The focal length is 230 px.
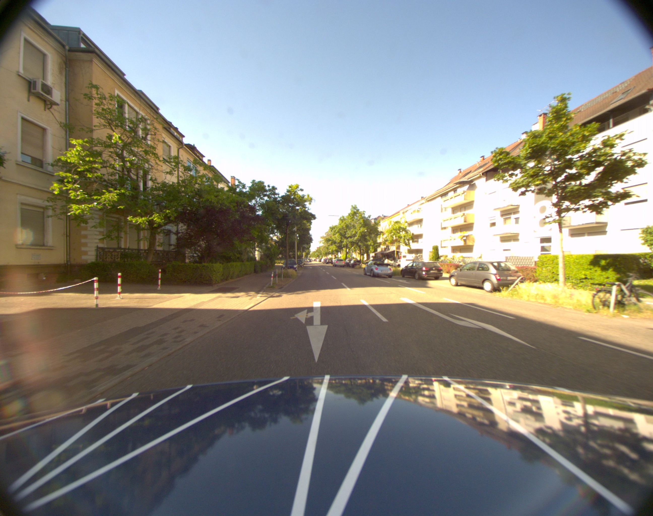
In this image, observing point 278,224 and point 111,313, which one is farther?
point 278,224

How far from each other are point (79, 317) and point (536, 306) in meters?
14.7

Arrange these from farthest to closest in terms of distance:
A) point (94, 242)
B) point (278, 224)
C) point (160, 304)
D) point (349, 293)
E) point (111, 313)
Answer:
point (278, 224), point (94, 242), point (349, 293), point (160, 304), point (111, 313)

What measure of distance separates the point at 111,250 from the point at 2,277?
3979 mm

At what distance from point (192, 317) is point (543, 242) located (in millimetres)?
27547

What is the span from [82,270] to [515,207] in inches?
1304

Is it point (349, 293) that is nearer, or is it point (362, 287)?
point (349, 293)

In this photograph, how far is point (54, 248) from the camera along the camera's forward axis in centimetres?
1130

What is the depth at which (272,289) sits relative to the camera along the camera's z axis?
41.3ft

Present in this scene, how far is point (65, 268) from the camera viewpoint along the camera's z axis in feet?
38.5

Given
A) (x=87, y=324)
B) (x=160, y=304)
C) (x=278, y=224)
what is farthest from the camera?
(x=278, y=224)

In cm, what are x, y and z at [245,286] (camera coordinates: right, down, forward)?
(-486, 154, 1347)

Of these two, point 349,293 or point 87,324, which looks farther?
point 349,293

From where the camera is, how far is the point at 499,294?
1107 centimetres

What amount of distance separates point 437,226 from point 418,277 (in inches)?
902

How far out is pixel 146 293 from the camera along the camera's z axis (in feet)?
33.2

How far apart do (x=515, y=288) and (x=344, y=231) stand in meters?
31.1

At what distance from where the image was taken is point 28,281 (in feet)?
34.1

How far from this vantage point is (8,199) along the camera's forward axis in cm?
953

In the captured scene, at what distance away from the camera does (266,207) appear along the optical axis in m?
17.8

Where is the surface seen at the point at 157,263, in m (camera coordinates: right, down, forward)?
(-11.32, 0.18, 15.23)

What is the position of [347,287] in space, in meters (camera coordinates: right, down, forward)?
(1.12, 1.54, 13.20)

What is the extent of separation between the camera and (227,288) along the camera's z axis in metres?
12.5
